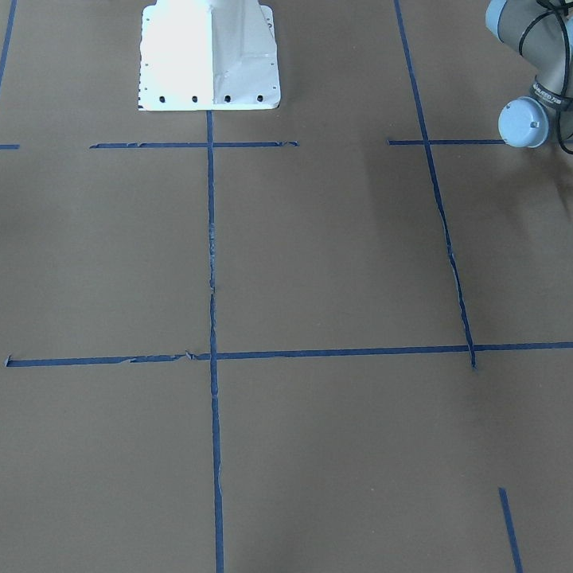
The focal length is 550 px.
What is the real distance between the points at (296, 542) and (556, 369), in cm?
47.6
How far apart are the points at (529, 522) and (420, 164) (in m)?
0.606
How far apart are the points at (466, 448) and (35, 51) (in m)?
1.041
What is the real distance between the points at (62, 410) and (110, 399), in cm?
6.8
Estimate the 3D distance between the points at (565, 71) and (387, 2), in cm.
51.7
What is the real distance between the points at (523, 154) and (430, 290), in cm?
35.0
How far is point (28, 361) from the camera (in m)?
0.817
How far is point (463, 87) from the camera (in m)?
1.081
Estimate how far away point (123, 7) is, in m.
1.129
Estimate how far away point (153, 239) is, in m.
0.915
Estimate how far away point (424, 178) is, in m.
0.989
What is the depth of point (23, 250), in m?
0.890
